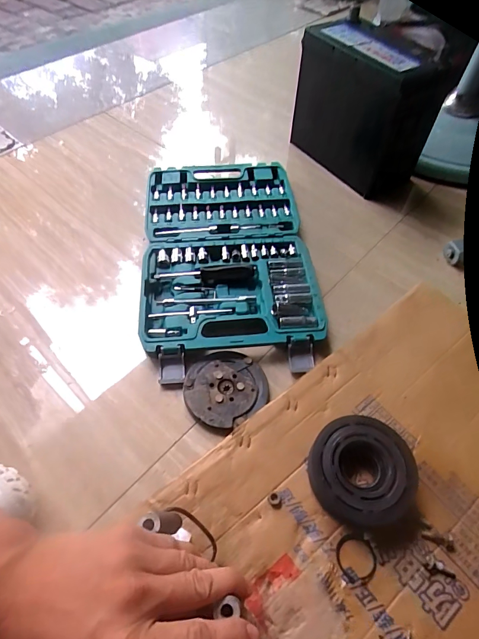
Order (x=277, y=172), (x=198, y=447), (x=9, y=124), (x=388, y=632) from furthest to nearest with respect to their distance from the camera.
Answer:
(x=9, y=124), (x=277, y=172), (x=198, y=447), (x=388, y=632)

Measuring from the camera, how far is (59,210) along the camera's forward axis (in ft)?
2.21

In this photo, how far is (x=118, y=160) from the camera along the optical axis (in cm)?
76.3

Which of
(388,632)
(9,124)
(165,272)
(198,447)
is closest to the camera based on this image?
(388,632)

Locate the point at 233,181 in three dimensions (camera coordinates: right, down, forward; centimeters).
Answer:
(-1.0, -24.2, 66.9)

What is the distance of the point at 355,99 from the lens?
25.42 inches

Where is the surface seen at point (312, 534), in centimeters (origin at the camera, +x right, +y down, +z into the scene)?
(7.3, 21.3, 37.7)

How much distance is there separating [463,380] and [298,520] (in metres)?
0.26

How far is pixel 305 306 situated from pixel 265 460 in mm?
216

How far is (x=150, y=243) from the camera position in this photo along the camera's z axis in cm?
58.4

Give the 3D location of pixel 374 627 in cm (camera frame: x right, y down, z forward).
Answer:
(11.8, 26.9, 33.2)

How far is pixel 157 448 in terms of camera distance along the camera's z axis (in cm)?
43.5

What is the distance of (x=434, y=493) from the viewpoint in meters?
0.39

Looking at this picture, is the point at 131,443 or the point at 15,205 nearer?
the point at 131,443

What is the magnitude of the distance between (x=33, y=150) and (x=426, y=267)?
76.8 cm

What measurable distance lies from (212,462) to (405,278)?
15.61 inches

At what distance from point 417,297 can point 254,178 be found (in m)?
0.36

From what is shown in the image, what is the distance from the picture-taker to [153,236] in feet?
1.96

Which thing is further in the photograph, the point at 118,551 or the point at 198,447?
the point at 198,447

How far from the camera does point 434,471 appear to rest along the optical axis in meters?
0.41

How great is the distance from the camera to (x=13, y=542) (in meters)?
0.23

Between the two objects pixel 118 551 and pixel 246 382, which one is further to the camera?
pixel 246 382

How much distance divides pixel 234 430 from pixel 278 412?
55 mm
